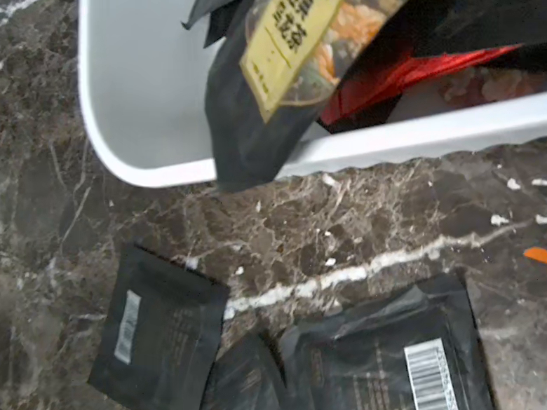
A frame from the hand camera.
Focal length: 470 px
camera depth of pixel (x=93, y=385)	30.6 centimeters
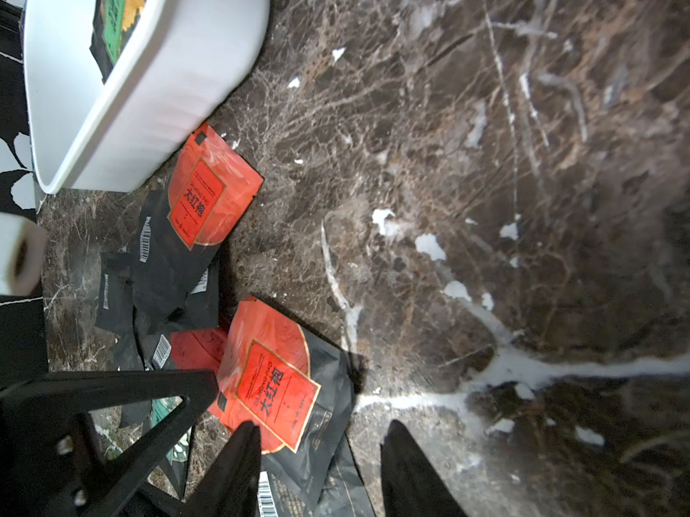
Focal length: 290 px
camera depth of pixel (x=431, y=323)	12.5 centimeters
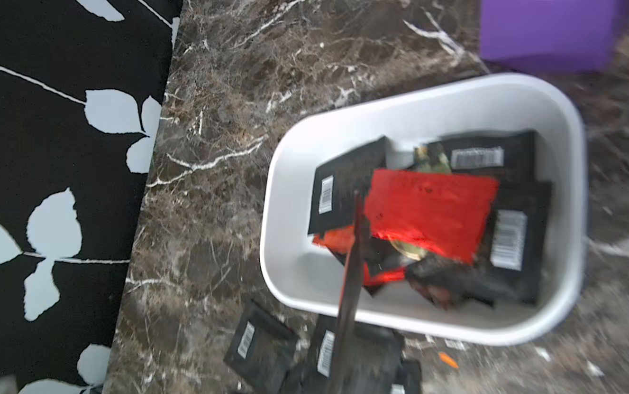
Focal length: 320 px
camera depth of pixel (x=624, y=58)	23.8 centimeters
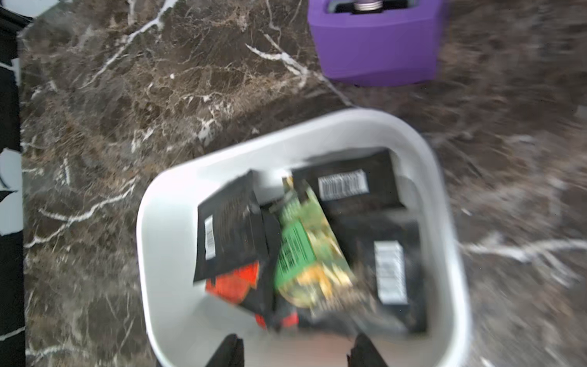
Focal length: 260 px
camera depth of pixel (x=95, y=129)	36.8 centimeters
